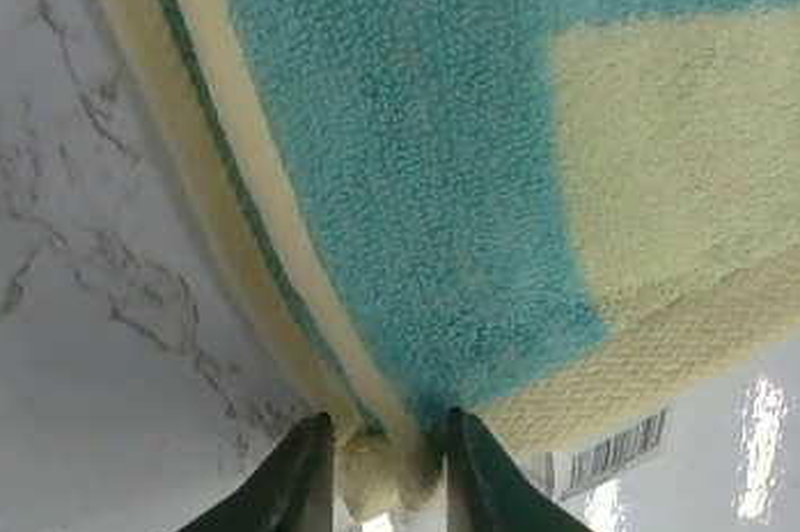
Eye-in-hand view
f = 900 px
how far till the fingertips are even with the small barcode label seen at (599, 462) approx. 1.6 cm
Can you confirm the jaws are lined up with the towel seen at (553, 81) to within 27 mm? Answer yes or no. no
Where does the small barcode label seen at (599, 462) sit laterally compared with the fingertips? right by 4.4 cm
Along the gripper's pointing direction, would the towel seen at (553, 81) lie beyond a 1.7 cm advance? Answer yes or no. yes
